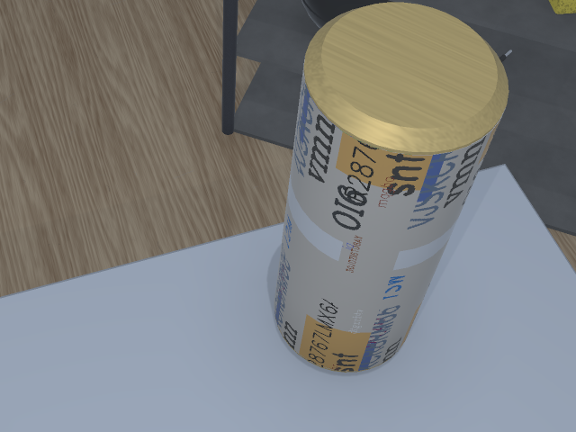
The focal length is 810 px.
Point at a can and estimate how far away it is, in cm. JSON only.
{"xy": [380, 175], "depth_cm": 20.2}
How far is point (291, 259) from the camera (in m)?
0.261
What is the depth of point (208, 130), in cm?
125.7
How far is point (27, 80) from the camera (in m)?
1.289
